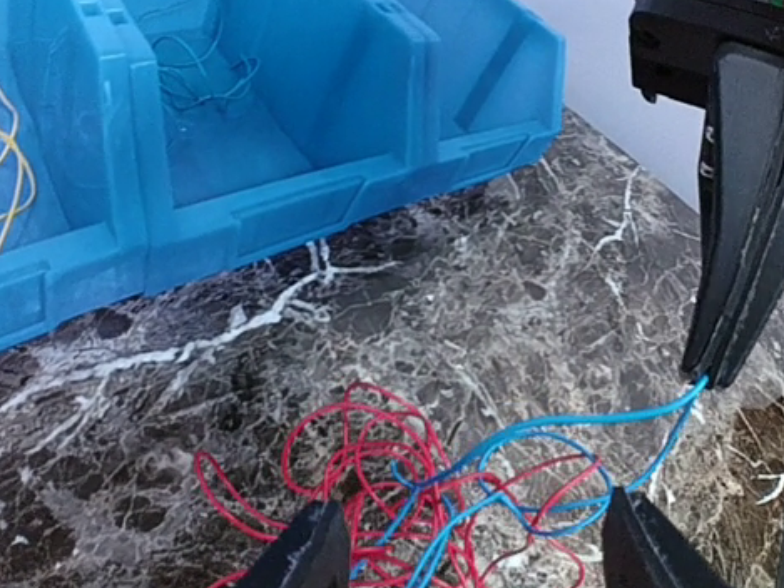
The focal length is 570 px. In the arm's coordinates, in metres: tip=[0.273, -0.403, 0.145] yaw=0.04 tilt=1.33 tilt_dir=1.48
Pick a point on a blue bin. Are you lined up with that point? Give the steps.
Blue bin: at (286, 97)
Where the gripper would land if lowered straight down: below the image
Offset right in the image: about -0.074 m
Offset up in the image: about 0.273 m
Image right, in the arm's axes = (cos(yaw), sin(yaw)) = (cos(0.04), sin(0.04)) = (0.999, 0.040)
Image up, in the arm's axes = (-sin(yaw), cos(yaw)) = (-0.040, 0.999)
Move = offset right * image right + offset up * image up = -0.074 * (0.999, 0.040) + 0.273 * (-0.040, 0.999) = (-0.085, 0.270) m
Goal = tip + move = (0.273, -0.403) + (-0.085, 0.270) = (0.188, -0.133) m
Distance to move = sqrt((-0.085)^2 + 0.270^2) = 0.283 m
Lined up (within 0.02 m)? 0.283 >= 0.02, so no
